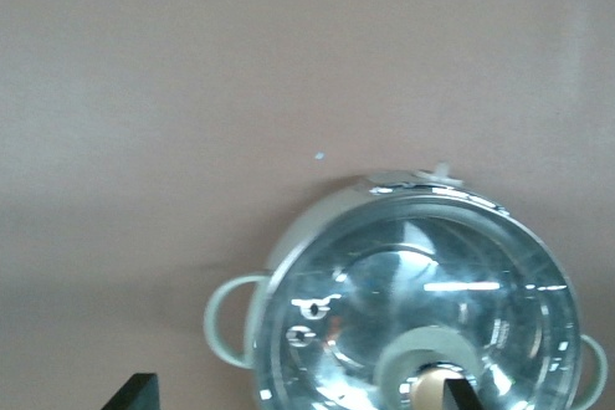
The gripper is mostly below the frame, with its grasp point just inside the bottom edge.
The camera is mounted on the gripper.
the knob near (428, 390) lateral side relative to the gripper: Right
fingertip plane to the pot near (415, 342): 14.3 cm
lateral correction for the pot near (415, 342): Right: 6.4 cm
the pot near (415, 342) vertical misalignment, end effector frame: Down: 2.8 cm
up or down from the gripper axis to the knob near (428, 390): Down
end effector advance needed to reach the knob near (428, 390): 11.8 cm
